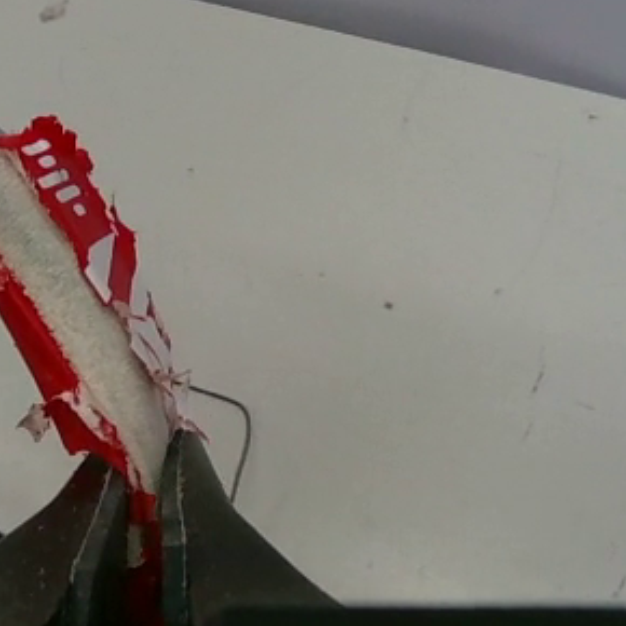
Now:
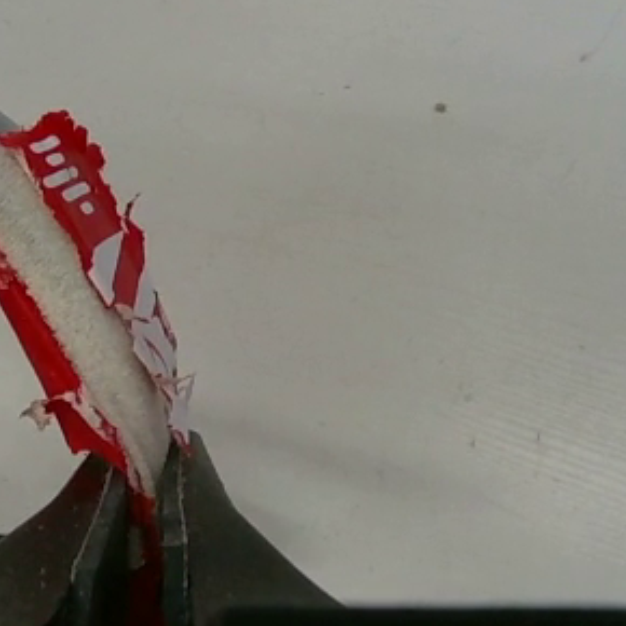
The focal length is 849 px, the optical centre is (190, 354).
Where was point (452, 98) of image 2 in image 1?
[398, 300]
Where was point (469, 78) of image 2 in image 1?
[412, 288]
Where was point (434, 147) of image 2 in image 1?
[379, 334]
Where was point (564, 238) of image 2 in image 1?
[463, 420]
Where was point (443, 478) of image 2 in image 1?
[343, 588]
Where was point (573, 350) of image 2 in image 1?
[456, 506]
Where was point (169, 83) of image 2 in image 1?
[182, 240]
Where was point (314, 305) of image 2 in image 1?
[265, 435]
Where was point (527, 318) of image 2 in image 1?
[427, 475]
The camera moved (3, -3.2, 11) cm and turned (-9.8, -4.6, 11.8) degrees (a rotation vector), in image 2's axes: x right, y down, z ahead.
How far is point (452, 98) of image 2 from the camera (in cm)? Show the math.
In image 1: (398, 300)
Lens distortion: small
With the camera's turn undone = (398, 300) rotated by (9.8, 4.6, -11.8) degrees = (447, 98)
Parallax in x = 447 − 452 = -5 px, too small to triangulate
Estimated depth ≈ 45.2 cm
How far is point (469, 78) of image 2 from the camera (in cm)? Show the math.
In image 1: (412, 288)
Lens distortion: small
With the camera's turn undone = (412, 288) rotated by (9.8, 4.6, -11.8) degrees = (460, 81)
Parallax in x = 460 − 469 = -9 px, too small to triangulate
Estimated depth ≈ 45.0 cm
